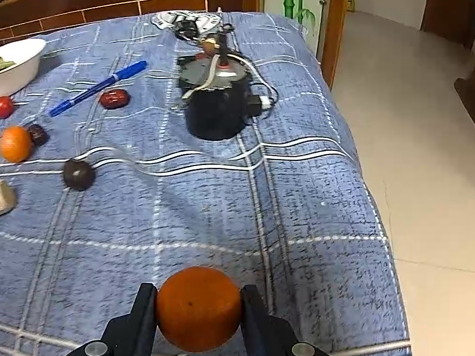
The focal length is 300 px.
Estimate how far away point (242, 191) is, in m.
0.213
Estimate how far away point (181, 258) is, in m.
0.186
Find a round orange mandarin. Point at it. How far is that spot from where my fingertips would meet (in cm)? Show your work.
Where the fingertips would meet: pixel (198, 296), depth ≈ 12.9 cm
Round orange mandarin: pixel (199, 308), depth ≈ 10.2 cm
Forward = object depth − fingertip depth = 10.2 − 12.9 = -2.7 cm
Right of the fingertips ≈ 0.0 cm
Down from the fingertips ≈ -0.3 cm
Distance = √(forward² + right² + down²) = √((-2.7)² + 0.0² + (-0.3)²) = 2.7 cm
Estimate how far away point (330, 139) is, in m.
0.225
